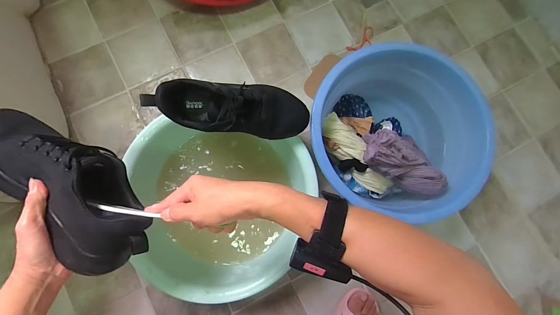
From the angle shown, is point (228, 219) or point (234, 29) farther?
point (234, 29)

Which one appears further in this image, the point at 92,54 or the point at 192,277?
the point at 92,54

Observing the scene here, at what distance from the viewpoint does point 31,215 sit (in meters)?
0.313

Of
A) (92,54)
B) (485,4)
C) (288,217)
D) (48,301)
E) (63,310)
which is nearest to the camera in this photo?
(288,217)

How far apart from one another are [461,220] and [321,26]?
24.98 inches

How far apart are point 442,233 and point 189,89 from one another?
0.742 meters

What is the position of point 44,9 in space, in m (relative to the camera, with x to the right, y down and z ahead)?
(-0.623, -0.391, 0.670)

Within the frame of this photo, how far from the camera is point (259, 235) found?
1.875 ft

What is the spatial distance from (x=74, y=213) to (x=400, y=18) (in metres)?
0.863

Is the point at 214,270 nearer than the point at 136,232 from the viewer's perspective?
No

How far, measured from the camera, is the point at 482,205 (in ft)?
2.116

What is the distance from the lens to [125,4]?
2.258 feet

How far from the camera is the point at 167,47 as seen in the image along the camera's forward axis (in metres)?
0.676

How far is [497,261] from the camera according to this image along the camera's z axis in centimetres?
64.8

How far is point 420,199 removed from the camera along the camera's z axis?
1.750ft

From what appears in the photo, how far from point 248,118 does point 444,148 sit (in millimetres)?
462

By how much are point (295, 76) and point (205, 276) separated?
527 mm

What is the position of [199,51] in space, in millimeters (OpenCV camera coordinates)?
(-218, -286, 681)

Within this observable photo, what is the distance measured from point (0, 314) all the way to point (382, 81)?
765mm

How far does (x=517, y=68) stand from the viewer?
71.2 cm

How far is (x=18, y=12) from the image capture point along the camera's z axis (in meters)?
0.617

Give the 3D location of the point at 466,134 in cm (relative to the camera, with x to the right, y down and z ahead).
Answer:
(40.2, -4.9, 54.6)

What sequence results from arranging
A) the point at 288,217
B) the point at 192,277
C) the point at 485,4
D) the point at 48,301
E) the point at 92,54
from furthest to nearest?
the point at 485,4 > the point at 92,54 > the point at 192,277 > the point at 48,301 > the point at 288,217
